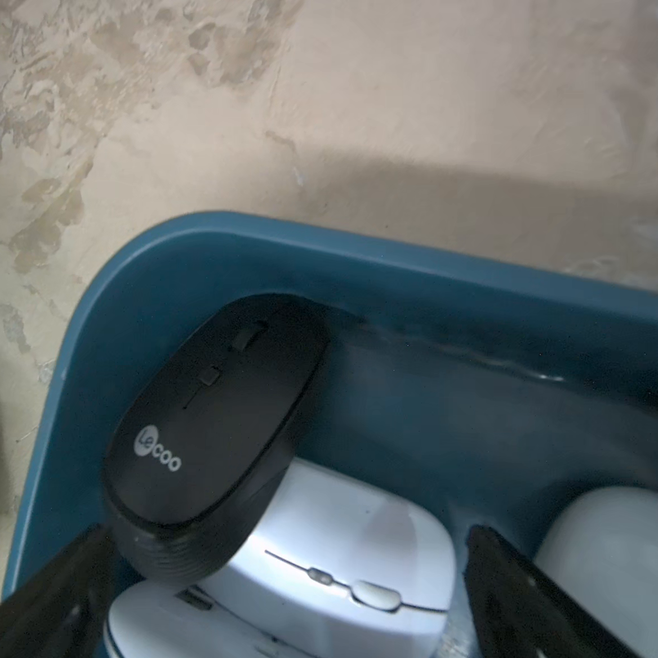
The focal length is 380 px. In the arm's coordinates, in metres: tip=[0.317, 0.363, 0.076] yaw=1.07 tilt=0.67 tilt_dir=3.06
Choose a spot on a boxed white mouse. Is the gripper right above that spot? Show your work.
Boxed white mouse: at (338, 576)
Going straight down, the gripper lands at: (324, 509)
Offset right in the image ≈ 0.005 m
Offset up in the image ≈ -0.019 m
Image right, in the arm's axes = (cos(yaw), sin(yaw)) = (cos(1.07), sin(1.07)) = (0.480, 0.877)
Image up, in the arm's axes = (-sin(yaw), cos(yaw)) = (-0.877, 0.480)
Move = offset right × image right + offset up × image up = 0.005 × (0.480, 0.877) + (-0.019) × (-0.877, 0.480) = (0.019, -0.005) m
Goal = tip + move = (0.317, 0.363) + (0.019, -0.005) = (0.336, 0.358) m
Distance to move = √(0.019² + (-0.005)²) = 0.01965 m
Lined up (within 0.02 m)? 0.01965 < 0.02, so yes
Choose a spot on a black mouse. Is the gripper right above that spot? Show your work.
Black mouse: at (210, 430)
Going straight down, the gripper lands at: (324, 509)
Offset right in the image ≈ -0.031 m
Offset up in the image ≈ 0.025 m
Image right, in the arm's axes = (cos(yaw), sin(yaw)) = (cos(1.07), sin(1.07)) = (0.480, 0.877)
Image up, in the arm's axes = (-sin(yaw), cos(yaw)) = (-0.877, 0.480)
Move = offset right × image right + offset up × image up = -0.031 × (0.480, 0.877) + 0.025 × (-0.877, 0.480) = (-0.037, -0.015) m
Goal = tip + move = (0.317, 0.363) + (-0.037, -0.015) = (0.280, 0.348) m
Distance to move = √((-0.037)² + (-0.015)²) = 0.040 m
Lined up (within 0.02 m)? 0.040 ≥ 0.02, so no
